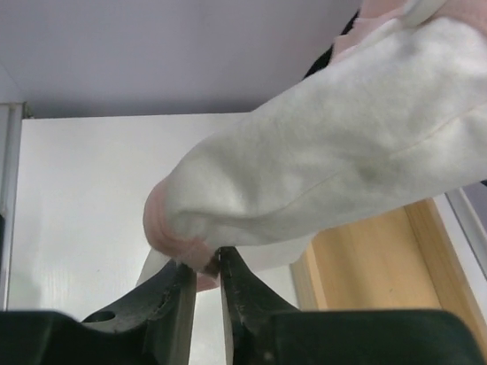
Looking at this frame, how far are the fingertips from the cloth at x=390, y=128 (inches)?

3.3 in

